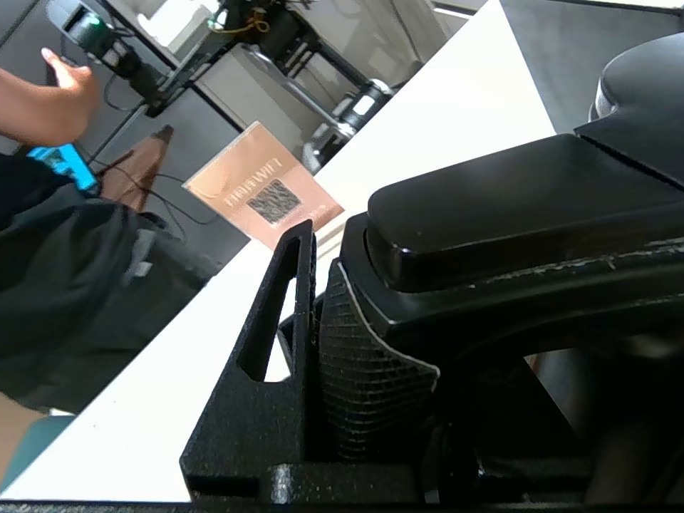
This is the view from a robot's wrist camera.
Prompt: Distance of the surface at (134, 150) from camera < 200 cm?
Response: yes

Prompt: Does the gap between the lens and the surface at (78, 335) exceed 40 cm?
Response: yes

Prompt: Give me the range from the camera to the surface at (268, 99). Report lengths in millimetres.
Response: approximately 1765 mm

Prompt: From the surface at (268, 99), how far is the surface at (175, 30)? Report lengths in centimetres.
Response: approximately 39.8 cm

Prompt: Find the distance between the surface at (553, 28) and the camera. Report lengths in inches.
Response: approximately 12.3 in

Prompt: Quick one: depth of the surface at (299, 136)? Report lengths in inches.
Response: approximately 75.1 in

